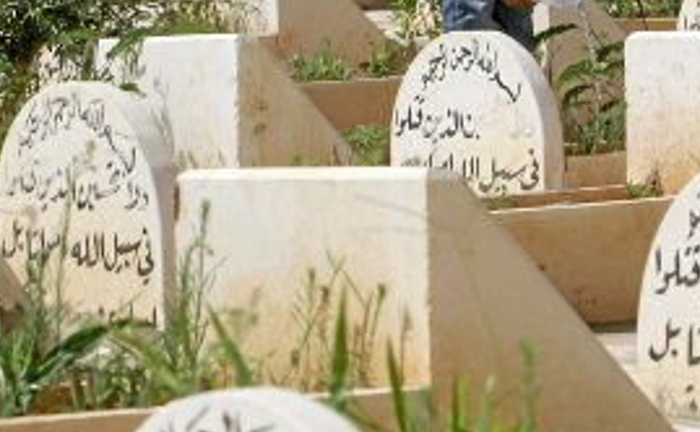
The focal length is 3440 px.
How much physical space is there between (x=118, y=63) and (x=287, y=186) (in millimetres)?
4073

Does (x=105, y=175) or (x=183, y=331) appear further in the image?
(x=105, y=175)

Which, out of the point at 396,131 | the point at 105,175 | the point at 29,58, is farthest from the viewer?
the point at 29,58

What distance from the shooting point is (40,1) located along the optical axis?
1231 cm

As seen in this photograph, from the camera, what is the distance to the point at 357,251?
6450 mm

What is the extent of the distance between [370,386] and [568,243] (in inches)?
109

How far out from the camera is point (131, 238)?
26.7 feet

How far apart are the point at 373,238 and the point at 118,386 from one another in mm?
605

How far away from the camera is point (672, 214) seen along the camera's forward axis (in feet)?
24.4

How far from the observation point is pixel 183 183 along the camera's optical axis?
22.2 feet

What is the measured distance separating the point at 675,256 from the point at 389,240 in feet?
4.09

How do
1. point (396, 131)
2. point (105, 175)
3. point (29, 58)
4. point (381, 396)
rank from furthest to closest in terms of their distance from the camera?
point (29, 58) → point (396, 131) → point (105, 175) → point (381, 396)

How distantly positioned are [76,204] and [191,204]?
1.70 metres

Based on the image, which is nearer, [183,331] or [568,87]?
[183,331]

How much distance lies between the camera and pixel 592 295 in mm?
9233

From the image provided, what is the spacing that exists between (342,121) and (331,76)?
923 millimetres

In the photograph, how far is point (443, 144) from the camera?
1005 centimetres

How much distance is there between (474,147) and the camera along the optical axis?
9968 millimetres

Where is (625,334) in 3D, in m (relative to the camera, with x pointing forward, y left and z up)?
(8.92, -0.71, -0.30)

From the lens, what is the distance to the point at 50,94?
27.8ft

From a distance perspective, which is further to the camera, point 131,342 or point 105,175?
point 105,175

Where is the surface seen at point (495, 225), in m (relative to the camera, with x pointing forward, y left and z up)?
(6.40, -0.27, -0.02)

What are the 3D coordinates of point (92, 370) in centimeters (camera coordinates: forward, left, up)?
(664, 50, -30)
